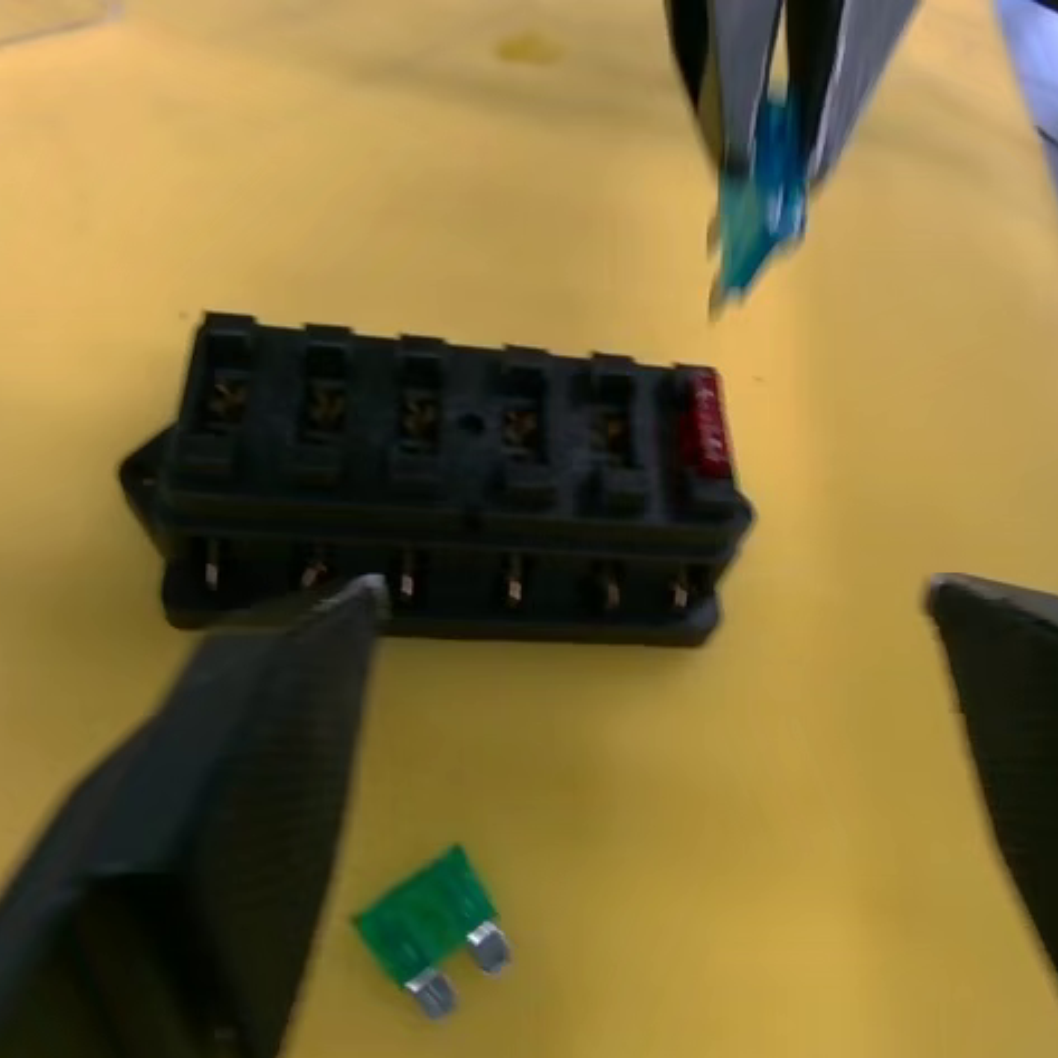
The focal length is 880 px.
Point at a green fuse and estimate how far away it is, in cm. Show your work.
Location: (428, 929)
Opposite edges: (388, 974), (491, 899)
Apparent size = sqrt((491 - 388)^2 + (974 - 899)^2) = 127 px
Actual size: about 1.7 cm
Depth = focal length * actual size / apparent size = 880 * 1.7 / 127 = 11.8 cm
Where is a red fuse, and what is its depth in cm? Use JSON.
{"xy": [703, 423], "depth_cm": 15.1}
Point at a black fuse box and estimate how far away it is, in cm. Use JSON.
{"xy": [450, 479], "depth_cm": 13.9}
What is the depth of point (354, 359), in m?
0.146
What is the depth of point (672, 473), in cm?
14.9
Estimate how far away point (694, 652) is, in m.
0.161
